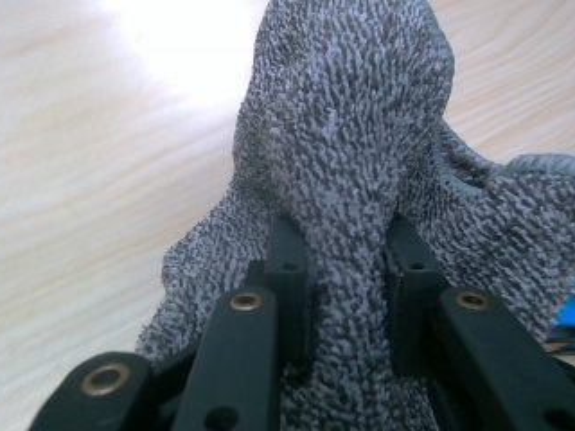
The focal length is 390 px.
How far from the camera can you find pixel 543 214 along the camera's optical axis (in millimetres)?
87

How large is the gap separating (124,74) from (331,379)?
0.709 feet

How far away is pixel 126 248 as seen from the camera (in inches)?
6.66

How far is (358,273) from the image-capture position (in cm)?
7.9

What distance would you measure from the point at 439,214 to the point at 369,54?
4.4 cm

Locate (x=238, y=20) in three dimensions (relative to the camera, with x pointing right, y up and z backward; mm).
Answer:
(-33, 132, -263)

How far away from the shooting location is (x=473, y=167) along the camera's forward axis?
0.350 ft

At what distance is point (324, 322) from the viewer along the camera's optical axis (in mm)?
79

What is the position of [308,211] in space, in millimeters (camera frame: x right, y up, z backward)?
(5, 1, -86)

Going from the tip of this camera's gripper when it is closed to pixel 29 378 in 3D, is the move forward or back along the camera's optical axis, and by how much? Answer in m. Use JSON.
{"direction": "forward", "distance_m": 0.027}

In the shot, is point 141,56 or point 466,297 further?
point 141,56

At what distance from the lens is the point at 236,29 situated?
258 mm

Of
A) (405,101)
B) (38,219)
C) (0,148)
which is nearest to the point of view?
(405,101)

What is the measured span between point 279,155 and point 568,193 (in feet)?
0.221

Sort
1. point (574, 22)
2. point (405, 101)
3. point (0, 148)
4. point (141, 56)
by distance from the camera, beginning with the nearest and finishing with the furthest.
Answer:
point (405, 101) → point (0, 148) → point (141, 56) → point (574, 22)

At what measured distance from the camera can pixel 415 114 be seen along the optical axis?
0.090 m

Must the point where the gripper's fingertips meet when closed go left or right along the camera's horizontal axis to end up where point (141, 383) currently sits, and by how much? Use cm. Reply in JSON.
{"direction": "left", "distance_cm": 3.4}

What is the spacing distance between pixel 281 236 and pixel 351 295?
2.0 cm

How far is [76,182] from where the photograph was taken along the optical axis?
186mm

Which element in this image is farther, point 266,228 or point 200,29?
point 200,29

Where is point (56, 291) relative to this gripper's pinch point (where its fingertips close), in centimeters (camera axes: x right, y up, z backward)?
(-10.5, -2.3, -4.5)

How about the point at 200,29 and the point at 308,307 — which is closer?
the point at 308,307

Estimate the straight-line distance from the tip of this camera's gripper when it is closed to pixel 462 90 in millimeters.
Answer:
178

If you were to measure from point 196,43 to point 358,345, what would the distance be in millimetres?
228

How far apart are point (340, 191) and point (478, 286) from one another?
4.0 centimetres

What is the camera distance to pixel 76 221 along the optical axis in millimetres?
175

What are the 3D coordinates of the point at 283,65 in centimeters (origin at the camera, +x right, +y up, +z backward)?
(-0.1, 3.7, -9.7)
